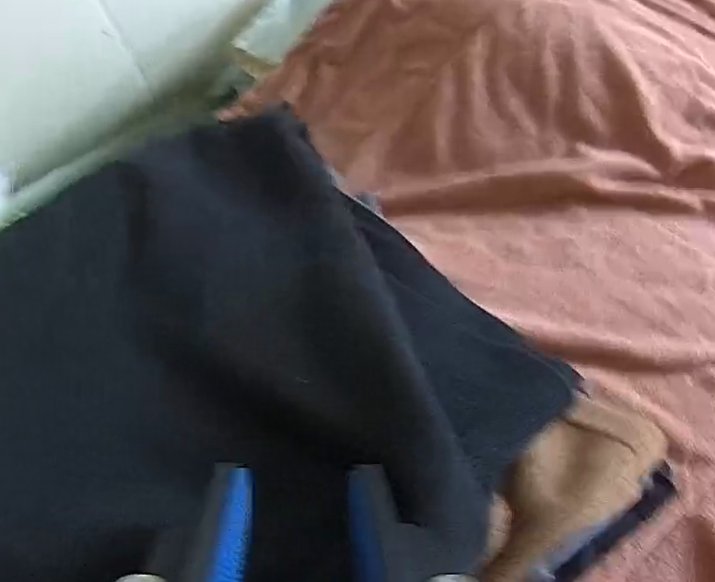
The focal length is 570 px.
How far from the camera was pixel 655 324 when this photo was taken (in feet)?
0.82

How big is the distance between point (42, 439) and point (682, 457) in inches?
8.77

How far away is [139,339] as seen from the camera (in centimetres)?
17.4

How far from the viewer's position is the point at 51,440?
15.1cm

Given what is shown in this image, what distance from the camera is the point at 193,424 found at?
155 mm

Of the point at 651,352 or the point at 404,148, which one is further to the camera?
the point at 404,148

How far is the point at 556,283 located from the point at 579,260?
27 mm

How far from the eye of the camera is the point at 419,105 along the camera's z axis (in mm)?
384

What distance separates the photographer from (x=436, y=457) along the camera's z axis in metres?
0.13

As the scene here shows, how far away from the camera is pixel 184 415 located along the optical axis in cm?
15.7

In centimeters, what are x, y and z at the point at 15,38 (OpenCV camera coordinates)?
(-37.7, -29.7, 52.8)

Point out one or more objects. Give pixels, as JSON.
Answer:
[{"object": "brown garment", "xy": [585, 464]}]

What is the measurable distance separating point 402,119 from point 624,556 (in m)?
0.30

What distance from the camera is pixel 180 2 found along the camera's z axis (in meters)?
0.62

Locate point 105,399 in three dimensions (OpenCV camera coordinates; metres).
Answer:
(-0.076, 0.032, 0.161)

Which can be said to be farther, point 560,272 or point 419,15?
point 419,15

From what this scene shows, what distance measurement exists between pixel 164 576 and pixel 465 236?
267 mm

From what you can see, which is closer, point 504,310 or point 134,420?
point 134,420
